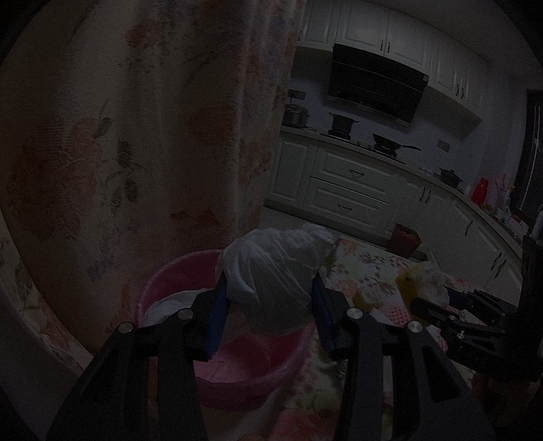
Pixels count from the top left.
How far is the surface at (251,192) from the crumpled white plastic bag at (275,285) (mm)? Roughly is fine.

~472 millimetres

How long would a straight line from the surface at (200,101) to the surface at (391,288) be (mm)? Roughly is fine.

~556 millimetres

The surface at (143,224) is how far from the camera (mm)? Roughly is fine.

~240 millimetres

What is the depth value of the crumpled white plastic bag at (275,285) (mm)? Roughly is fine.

~105 millimetres

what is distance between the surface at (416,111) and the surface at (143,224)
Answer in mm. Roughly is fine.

~2431 millimetres

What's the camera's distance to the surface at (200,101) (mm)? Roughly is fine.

~238 millimetres

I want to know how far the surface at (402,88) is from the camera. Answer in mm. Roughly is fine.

~1335 millimetres

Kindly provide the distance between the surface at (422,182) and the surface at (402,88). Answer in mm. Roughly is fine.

~902 millimetres

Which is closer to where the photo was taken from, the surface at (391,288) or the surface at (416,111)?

the surface at (391,288)

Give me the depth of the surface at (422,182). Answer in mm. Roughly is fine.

~1404 millimetres

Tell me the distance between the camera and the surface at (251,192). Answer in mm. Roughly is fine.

~559 millimetres

